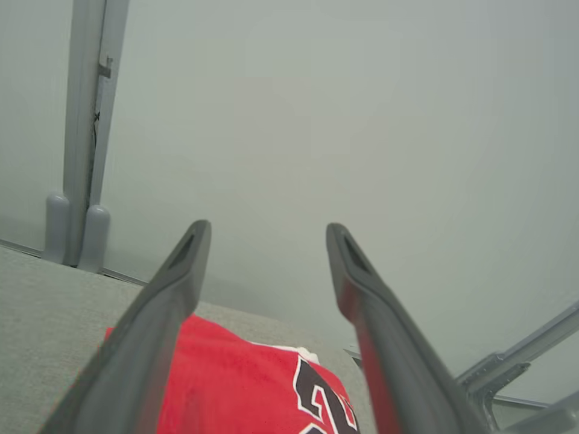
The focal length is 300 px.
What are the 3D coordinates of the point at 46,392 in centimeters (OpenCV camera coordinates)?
(-16.8, 12.2, 18.8)

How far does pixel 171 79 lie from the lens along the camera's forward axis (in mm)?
411

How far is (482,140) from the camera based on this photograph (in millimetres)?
497

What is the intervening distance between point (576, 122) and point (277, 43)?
48.6 centimetres

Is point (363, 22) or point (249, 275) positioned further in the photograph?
point (249, 275)

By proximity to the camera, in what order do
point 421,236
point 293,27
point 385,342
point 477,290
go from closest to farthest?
1. point 385,342
2. point 293,27
3. point 421,236
4. point 477,290

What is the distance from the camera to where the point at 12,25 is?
35.0 cm

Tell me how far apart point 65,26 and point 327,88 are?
0.37m

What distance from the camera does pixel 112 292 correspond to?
277mm

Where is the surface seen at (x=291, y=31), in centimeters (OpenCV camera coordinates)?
(0.3, -24.8, 38.8)

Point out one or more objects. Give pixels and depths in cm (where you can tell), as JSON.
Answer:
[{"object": "black numeral", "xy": [318, 386]}, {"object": "smooth pale wall", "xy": [370, 120], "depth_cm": 46.8}]

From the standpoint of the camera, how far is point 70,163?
0.47 metres

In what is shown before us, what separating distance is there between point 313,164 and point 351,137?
7.6cm

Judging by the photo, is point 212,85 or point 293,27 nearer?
point 293,27

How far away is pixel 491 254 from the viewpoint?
65.5cm

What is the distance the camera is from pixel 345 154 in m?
0.50

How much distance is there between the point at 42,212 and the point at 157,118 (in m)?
0.30

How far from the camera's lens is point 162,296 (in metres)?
0.07
